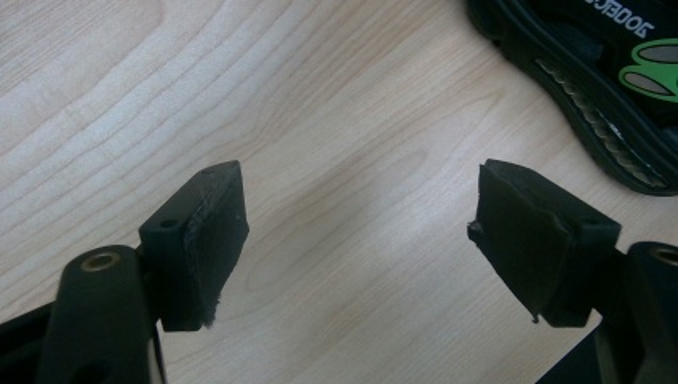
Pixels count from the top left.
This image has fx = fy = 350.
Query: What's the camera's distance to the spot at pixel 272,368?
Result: 15.9 cm.
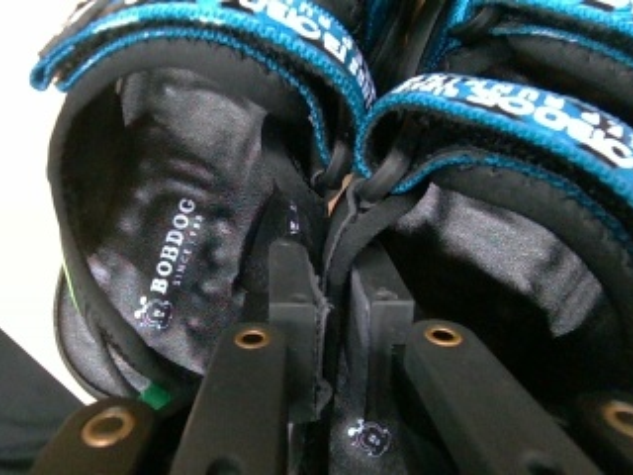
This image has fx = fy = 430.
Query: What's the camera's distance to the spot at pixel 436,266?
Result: 12.8 cm.
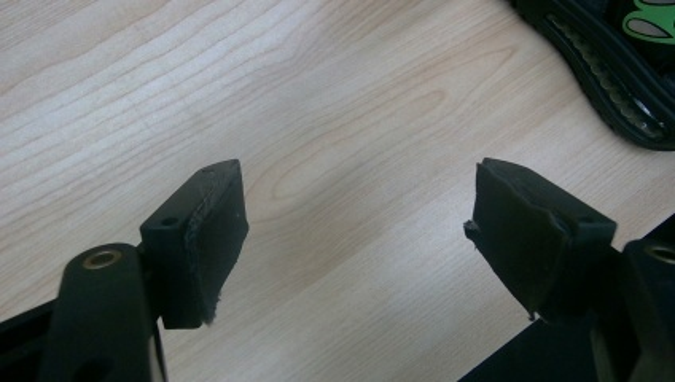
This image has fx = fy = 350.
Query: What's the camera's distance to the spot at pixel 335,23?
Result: 18.0 cm.
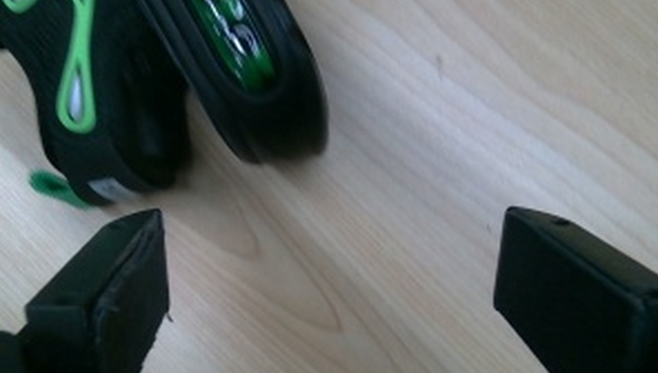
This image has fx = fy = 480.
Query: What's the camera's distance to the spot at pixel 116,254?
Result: 7.7 cm.
